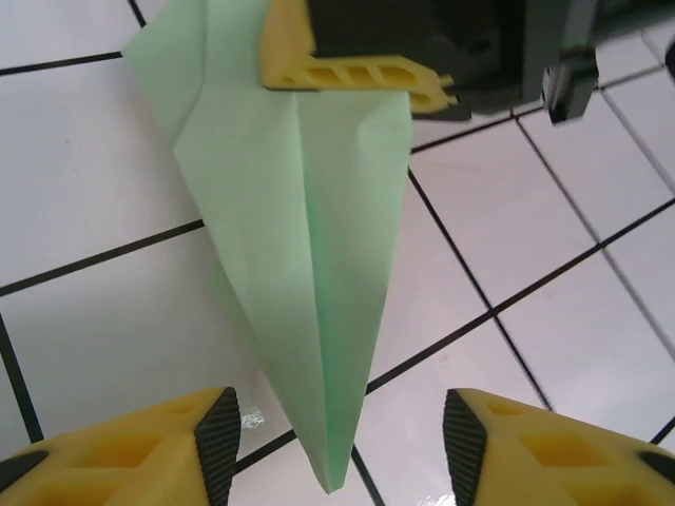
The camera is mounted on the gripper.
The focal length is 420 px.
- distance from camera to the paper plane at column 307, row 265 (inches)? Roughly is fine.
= 5
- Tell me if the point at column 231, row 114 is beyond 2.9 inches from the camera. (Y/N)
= Y
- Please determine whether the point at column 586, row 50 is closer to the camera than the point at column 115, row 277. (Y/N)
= Y
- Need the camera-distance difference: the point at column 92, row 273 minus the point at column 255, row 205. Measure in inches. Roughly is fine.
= 1
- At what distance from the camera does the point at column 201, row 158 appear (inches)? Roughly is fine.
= 6
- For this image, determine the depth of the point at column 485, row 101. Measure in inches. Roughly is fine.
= 5
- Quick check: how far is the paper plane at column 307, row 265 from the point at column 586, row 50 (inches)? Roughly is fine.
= 4
